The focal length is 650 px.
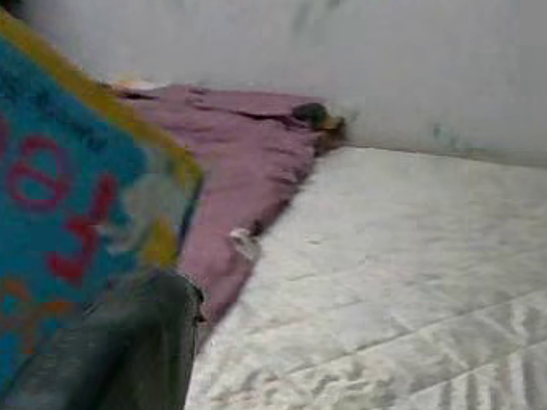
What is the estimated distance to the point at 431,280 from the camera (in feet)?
2.974

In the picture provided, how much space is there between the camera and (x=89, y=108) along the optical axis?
267 mm

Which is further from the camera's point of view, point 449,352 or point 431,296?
point 431,296

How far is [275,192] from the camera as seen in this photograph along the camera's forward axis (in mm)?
1139

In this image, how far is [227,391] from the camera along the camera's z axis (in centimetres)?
68.9

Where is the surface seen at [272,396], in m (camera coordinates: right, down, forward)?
(-0.001, 0.201, 0.678)

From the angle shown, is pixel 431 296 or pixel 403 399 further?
pixel 431 296

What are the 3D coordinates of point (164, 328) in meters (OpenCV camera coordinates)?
(-0.014, 0.016, 0.084)

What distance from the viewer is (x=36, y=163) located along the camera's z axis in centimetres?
24.8

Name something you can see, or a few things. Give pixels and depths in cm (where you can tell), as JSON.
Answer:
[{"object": "blanket", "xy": [245, 155], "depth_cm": 126.4}, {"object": "white wall", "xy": [494, 5]}]

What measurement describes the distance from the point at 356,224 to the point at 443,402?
45.8 centimetres

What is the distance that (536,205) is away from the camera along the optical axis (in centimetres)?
117.2

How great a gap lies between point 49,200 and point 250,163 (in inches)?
38.74

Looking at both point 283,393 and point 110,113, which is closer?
point 110,113

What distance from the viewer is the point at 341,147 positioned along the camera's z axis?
1.457 m

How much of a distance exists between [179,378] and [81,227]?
17.7cm

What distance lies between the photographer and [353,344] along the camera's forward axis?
763 mm

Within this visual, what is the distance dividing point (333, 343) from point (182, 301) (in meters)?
0.696
